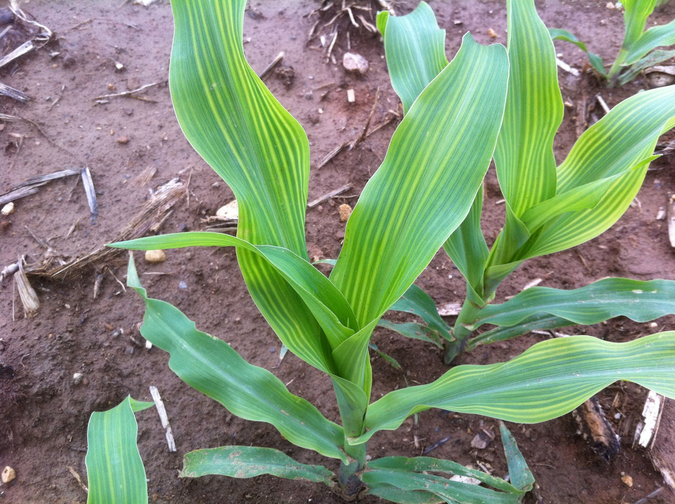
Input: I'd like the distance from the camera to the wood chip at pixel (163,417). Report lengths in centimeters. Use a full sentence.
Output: Seen from the camera, the wood chip at pixel (163,417) lies at a depth of 32.5 centimeters.
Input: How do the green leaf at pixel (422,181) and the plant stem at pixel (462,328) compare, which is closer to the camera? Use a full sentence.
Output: Between the green leaf at pixel (422,181) and the plant stem at pixel (462,328), the one that comes first in depth is the green leaf.
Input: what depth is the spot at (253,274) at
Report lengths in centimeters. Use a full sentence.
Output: The spot at (253,274) sits 22.8 centimeters from the camera.
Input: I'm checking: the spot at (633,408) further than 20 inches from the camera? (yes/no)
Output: no
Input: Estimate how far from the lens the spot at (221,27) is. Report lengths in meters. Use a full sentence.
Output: The camera sees the spot at (221,27) at a depth of 0.220 meters.
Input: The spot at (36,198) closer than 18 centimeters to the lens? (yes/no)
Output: no
